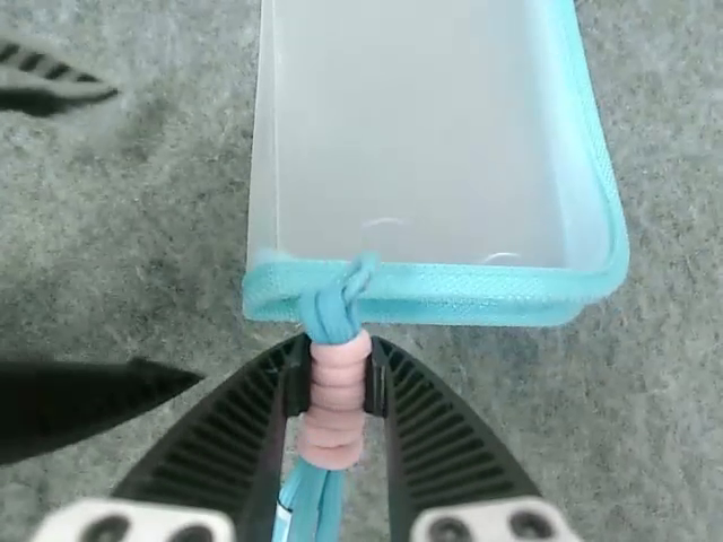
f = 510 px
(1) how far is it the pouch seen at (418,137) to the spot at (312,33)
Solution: Around 66 mm
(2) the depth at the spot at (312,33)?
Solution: Around 231 mm
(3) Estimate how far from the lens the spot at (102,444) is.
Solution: Around 216 mm
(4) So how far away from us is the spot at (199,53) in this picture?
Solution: Around 223 mm
